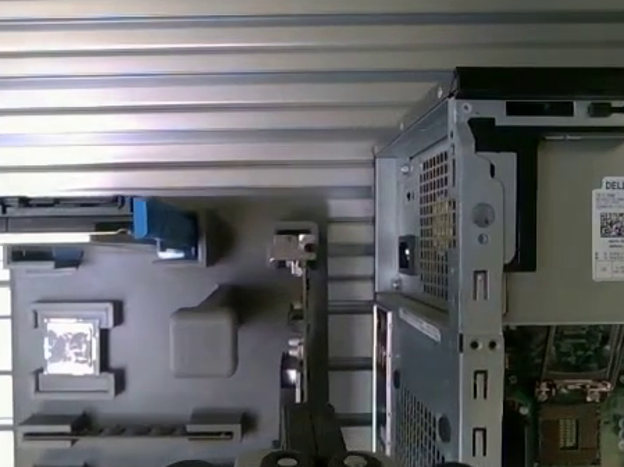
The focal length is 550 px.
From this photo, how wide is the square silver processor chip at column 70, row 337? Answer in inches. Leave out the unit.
1.5
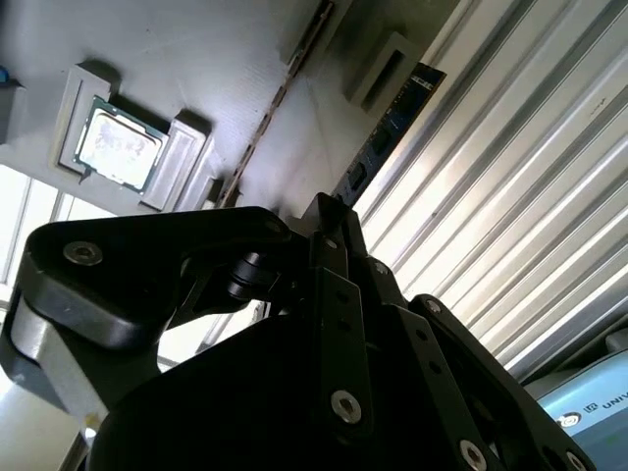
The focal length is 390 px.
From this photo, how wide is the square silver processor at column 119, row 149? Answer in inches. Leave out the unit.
1.3
